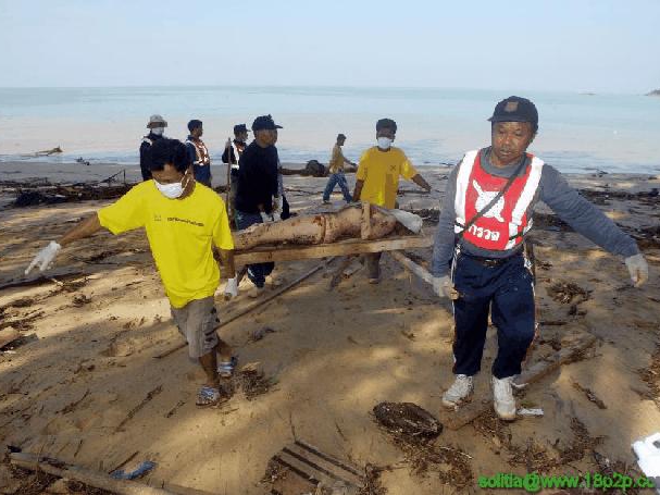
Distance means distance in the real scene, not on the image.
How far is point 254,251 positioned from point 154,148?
1539mm

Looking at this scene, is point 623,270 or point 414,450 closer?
point 414,450

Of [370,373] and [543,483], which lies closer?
[543,483]

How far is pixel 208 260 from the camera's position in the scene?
11.4 feet

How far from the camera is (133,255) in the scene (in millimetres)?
7605

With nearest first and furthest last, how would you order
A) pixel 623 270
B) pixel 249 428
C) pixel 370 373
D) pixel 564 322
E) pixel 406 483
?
pixel 406 483, pixel 249 428, pixel 370 373, pixel 564 322, pixel 623 270

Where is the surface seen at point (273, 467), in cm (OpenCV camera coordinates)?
(-39, 153, 308)

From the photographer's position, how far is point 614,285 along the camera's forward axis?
20.3 feet

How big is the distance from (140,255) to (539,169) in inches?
262

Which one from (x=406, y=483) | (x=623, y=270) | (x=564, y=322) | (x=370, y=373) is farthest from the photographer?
(x=623, y=270)

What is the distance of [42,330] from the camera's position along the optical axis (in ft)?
16.5

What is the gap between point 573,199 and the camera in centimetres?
294

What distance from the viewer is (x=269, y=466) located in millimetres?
3091

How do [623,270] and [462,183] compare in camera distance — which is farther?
[623,270]

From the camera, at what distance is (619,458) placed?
317 centimetres

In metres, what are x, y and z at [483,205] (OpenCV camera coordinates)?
(1.05, -0.29, 3.01)

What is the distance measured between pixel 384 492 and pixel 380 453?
35 centimetres

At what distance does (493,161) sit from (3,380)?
4.69 metres

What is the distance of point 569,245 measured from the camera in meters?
8.12

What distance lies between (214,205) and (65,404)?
2238 mm

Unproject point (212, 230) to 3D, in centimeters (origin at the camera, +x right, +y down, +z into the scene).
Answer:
(-89, -13, 334)

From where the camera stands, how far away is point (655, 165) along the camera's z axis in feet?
82.6

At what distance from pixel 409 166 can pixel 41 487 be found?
5031 millimetres
